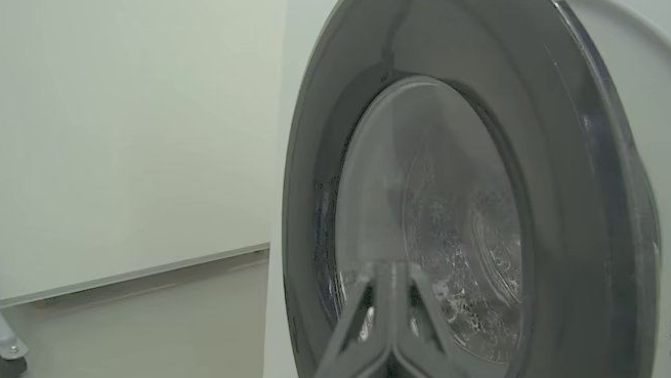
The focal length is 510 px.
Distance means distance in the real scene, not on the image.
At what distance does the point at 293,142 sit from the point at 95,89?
726 mm

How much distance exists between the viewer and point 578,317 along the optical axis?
0.716ft

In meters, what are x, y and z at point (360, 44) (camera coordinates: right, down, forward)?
(0.021, -0.122, 0.439)

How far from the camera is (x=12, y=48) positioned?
3.311 feet

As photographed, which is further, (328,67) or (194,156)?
(194,156)

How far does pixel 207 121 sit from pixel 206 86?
0.081 meters

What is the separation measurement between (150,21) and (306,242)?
0.777 m

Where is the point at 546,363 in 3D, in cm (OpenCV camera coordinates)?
(10.5, 8.6, 24.0)

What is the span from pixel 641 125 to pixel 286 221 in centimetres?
37.2

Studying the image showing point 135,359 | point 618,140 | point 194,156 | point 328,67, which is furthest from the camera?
point 194,156

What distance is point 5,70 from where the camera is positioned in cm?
101.0

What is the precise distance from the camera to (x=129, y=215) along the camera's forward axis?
1202mm

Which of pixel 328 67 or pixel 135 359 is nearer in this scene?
pixel 328 67

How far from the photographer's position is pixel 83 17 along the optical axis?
1061mm

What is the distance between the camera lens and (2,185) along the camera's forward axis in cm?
105.3

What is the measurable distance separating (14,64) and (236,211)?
0.570 metres

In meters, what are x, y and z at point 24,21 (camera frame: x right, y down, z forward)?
(-0.586, -0.316, 1.008)

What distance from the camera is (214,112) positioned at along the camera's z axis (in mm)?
1257

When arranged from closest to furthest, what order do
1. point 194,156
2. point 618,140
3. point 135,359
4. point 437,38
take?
point 618,140 < point 437,38 < point 135,359 < point 194,156

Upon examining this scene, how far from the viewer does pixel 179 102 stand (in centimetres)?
120.6

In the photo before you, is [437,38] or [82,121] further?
[82,121]

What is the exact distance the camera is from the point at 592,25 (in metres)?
0.353

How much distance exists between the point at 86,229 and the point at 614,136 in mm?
1168
